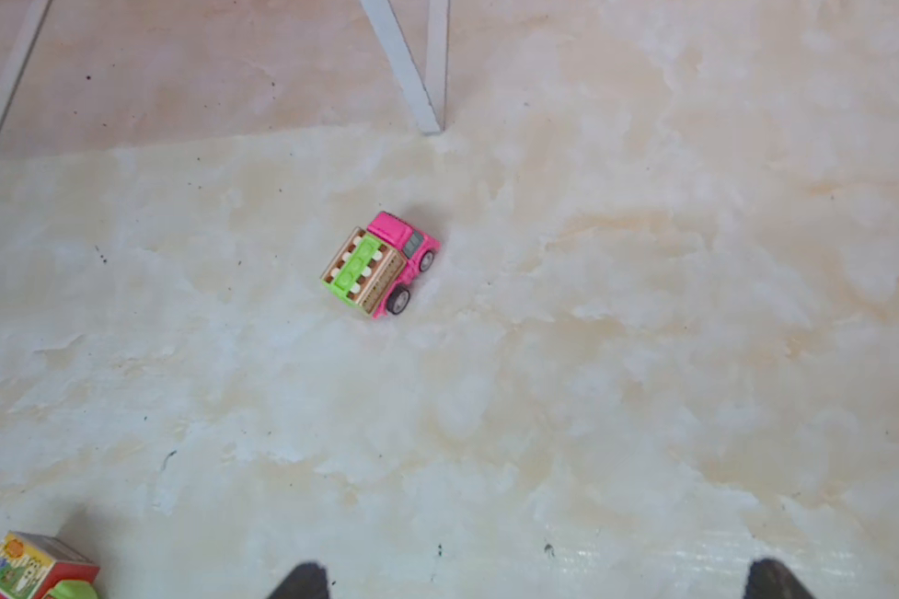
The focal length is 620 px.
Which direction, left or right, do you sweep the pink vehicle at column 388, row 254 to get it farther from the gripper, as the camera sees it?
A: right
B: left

B

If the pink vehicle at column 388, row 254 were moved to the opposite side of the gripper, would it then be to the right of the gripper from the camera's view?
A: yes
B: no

A

